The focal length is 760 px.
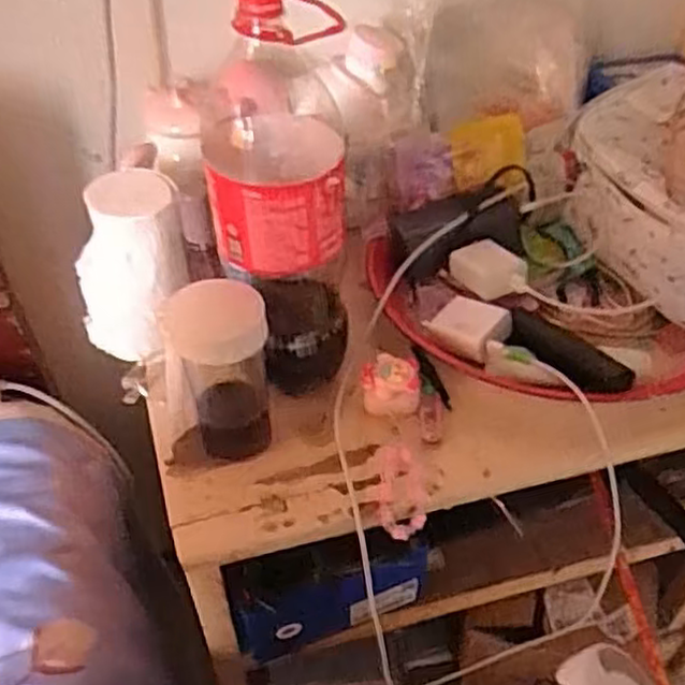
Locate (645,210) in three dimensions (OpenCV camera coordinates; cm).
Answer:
(27.0, -11.0, 69.1)

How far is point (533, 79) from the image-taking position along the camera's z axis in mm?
857

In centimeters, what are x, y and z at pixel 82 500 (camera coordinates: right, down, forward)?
(-26.9, 17.0, 79.0)

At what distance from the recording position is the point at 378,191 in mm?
808

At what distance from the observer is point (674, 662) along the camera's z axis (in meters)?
1.082

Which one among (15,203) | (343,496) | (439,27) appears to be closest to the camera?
(343,496)

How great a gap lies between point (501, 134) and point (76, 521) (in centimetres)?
57.5

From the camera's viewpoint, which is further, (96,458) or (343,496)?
(96,458)

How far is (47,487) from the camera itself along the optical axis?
77.1 cm

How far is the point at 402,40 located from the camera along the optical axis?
79.6 centimetres

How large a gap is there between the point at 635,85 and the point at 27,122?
0.596 meters

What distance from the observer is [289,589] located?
71.5 cm

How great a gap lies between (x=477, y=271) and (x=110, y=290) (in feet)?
1.119

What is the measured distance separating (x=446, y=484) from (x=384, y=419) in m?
0.083

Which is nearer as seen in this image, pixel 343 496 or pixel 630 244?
pixel 343 496

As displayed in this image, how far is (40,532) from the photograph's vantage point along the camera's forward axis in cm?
72.7

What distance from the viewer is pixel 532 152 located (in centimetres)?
80.5

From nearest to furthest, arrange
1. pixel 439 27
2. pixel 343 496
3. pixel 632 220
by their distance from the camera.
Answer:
pixel 343 496
pixel 632 220
pixel 439 27

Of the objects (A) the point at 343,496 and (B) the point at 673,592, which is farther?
(B) the point at 673,592

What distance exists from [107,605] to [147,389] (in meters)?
0.223

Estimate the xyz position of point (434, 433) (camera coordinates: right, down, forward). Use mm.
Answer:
(82, 83, 659)

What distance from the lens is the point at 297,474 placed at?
640 mm

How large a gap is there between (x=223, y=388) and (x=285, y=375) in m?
0.068
